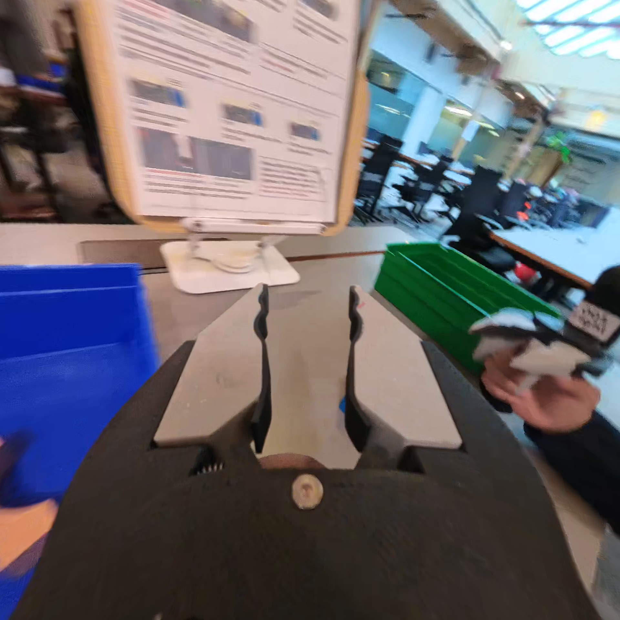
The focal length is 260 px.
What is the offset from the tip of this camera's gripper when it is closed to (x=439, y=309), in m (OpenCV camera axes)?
(0.230, 0.014, 0.310)

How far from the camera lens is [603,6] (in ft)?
13.923

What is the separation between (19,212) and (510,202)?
3880 mm

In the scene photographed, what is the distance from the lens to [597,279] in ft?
0.913

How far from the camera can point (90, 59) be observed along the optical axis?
229mm

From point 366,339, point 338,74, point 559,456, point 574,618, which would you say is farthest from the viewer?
point 338,74

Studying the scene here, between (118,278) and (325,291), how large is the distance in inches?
13.49

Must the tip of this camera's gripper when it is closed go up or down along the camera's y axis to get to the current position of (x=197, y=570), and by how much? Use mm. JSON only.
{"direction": "down", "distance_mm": 55}

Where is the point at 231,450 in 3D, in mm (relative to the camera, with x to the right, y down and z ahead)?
(-18, 33, 61)

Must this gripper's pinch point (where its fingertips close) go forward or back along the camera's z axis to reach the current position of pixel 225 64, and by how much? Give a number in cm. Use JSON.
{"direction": "forward", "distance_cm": 13.0}

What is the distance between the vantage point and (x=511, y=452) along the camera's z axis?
0.060 m

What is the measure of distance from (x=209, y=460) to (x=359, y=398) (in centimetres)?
4.1

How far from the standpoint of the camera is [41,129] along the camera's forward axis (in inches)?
84.76

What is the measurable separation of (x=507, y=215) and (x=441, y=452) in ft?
10.768

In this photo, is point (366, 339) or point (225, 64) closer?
point (366, 339)

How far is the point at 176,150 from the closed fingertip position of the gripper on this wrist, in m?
0.258

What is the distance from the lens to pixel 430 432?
0.211 feet

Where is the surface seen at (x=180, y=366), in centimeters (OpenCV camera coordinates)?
(-4.1, 1.8, 8.2)

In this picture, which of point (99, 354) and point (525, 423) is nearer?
point (99, 354)

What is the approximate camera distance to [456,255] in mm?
611

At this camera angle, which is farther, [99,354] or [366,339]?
[99,354]

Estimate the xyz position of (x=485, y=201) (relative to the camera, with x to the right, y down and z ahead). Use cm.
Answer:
(147.2, -90.9, 218.2)

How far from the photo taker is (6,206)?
64.59 inches

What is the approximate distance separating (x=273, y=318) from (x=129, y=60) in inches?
12.64

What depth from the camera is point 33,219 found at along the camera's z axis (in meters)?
1.630

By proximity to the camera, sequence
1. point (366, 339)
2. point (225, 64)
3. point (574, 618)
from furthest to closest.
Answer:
point (225, 64), point (366, 339), point (574, 618)
